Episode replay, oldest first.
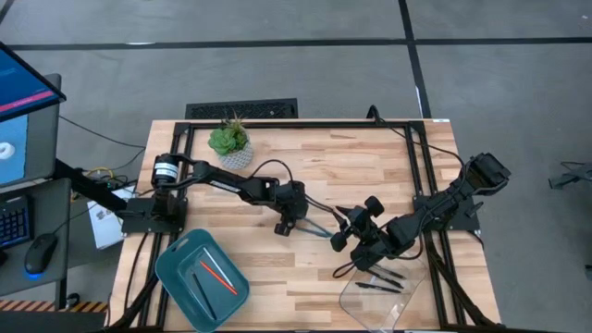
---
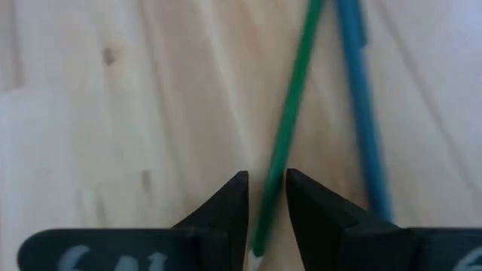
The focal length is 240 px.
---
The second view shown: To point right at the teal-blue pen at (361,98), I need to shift 0.04m right and 0.03m up.
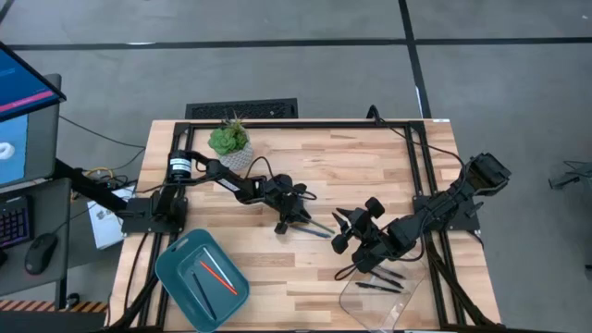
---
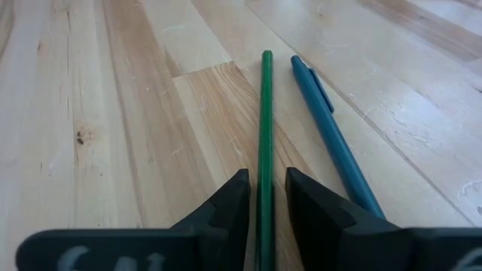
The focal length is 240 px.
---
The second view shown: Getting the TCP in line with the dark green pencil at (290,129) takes 0.01m right and 0.02m up.
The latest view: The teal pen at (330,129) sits 0.04m from the gripper's fingertips.
